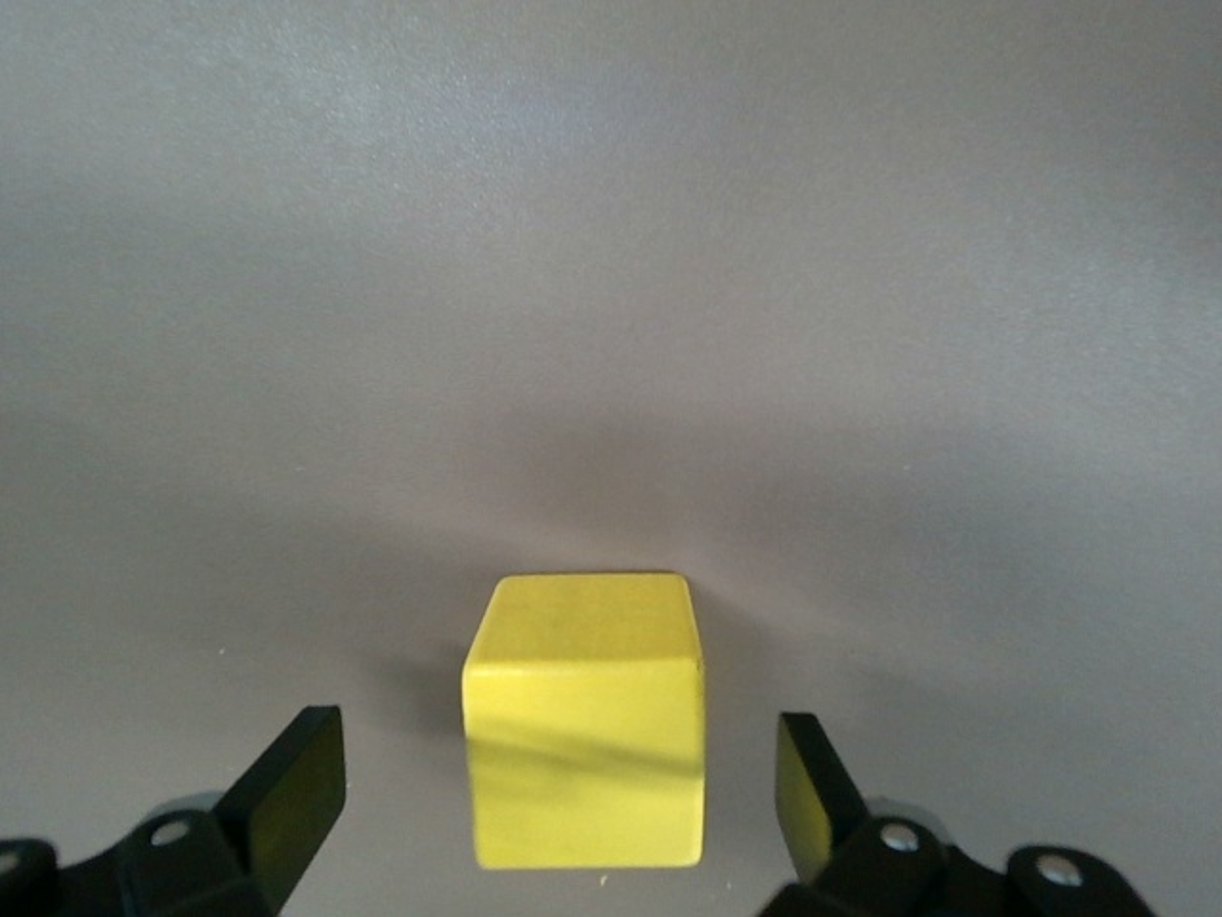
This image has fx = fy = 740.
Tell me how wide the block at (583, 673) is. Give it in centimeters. 4.9
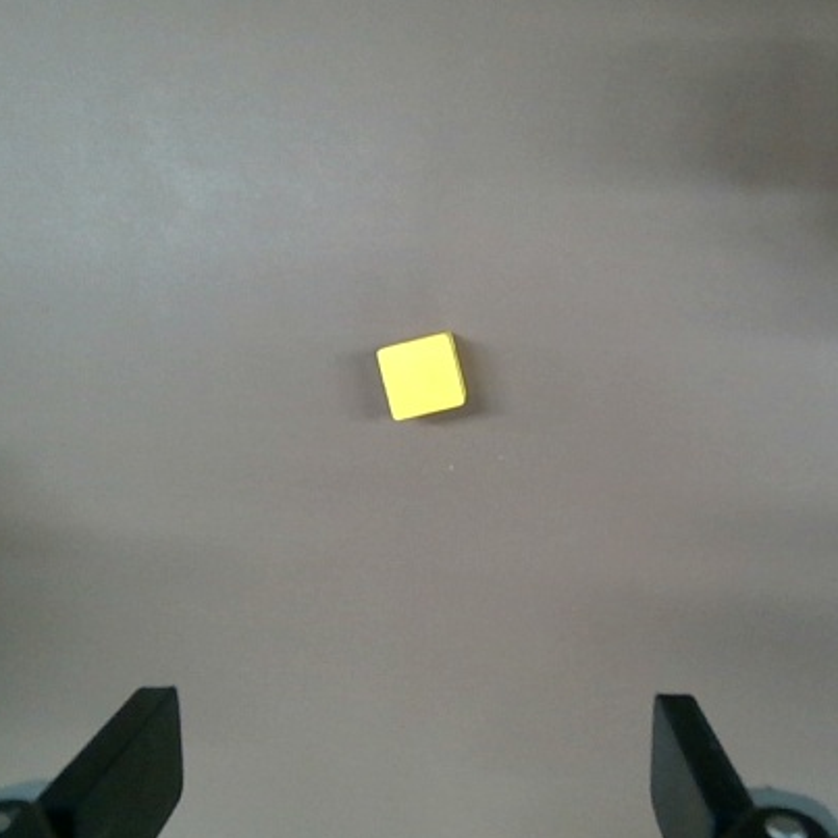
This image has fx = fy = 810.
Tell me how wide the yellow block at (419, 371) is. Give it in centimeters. 5.0
